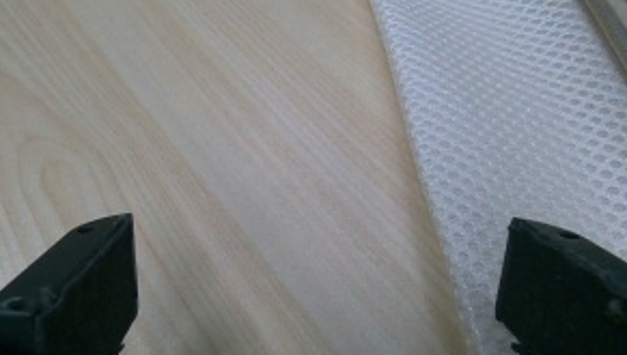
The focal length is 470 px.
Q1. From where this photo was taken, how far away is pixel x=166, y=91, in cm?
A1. 15.4 centimeters

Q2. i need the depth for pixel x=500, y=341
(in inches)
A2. 4.0 inches

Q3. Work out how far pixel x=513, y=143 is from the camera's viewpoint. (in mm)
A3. 138 millimeters

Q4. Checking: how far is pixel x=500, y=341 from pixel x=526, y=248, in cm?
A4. 2.7 centimeters

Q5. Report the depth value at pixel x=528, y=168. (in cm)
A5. 13.4 centimeters

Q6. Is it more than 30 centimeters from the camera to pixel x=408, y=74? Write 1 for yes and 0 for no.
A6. 0

